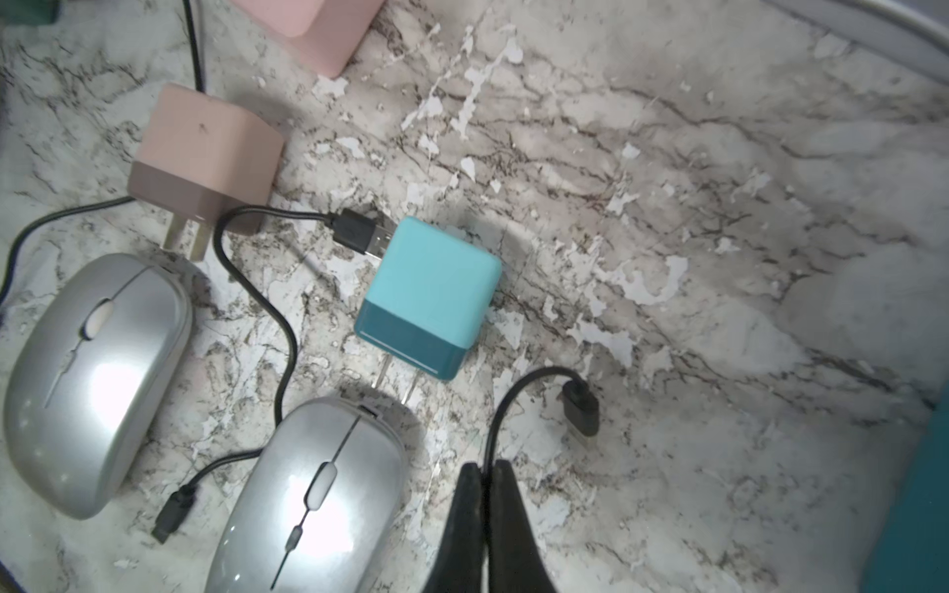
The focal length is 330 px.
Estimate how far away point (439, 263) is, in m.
0.12
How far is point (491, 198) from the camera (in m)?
0.14
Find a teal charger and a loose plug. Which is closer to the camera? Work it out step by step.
Teal charger: at (431, 299), depth ≈ 11.5 cm
Loose plug: at (166, 520), depth ≈ 14.5 cm
Depths: 11.5 < 14.5
Closer: teal charger
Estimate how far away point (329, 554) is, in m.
0.12
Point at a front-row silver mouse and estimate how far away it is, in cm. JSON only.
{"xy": [314, 497], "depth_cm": 12.1}
